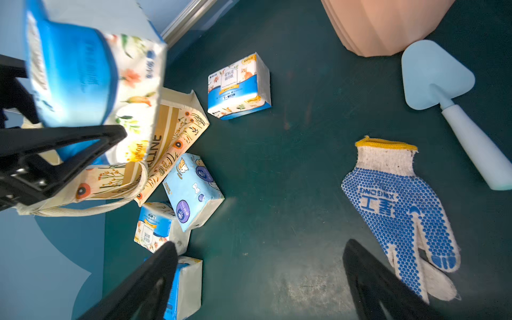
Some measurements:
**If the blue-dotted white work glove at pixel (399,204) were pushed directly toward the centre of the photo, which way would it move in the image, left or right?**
Left.

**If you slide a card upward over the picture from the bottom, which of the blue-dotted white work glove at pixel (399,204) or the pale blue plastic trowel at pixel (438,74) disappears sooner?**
The blue-dotted white work glove.

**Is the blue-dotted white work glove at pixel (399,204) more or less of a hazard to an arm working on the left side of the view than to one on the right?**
Less.

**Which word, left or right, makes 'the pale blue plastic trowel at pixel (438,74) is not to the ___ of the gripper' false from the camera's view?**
Right.

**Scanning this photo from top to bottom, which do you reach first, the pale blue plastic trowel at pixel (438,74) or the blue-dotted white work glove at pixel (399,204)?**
The pale blue plastic trowel.

